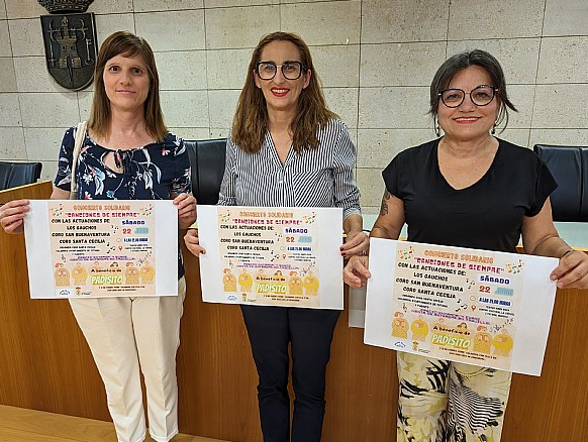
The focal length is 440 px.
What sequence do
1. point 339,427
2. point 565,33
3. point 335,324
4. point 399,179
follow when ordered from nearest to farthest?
point 399,179
point 335,324
point 339,427
point 565,33

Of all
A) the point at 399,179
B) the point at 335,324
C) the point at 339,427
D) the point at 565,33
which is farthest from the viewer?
the point at 565,33

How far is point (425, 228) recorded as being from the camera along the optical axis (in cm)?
116

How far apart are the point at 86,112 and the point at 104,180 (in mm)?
2952

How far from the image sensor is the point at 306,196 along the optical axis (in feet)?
4.25

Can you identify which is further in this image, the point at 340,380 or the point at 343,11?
the point at 343,11

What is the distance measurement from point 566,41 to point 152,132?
306cm

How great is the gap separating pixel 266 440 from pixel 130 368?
545 mm

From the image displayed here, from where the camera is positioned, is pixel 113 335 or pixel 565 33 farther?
pixel 565 33

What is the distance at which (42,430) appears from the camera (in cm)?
189

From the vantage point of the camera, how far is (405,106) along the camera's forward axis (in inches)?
134

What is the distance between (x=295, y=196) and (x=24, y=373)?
157cm

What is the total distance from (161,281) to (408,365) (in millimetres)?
810

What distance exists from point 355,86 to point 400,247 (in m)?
2.54

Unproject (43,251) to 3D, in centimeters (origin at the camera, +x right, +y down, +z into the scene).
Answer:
(-81, 10, 139)

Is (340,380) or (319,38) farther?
(319,38)

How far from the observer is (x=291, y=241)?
4.18 feet

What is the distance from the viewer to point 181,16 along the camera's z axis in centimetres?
354

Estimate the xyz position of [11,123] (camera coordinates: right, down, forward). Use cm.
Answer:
(-265, -92, 404)

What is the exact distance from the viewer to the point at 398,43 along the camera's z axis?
3279 mm

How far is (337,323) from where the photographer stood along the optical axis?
1578 millimetres

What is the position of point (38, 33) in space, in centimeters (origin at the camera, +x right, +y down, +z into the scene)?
(-224, -165, 379)

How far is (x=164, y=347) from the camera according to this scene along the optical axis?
1.51m
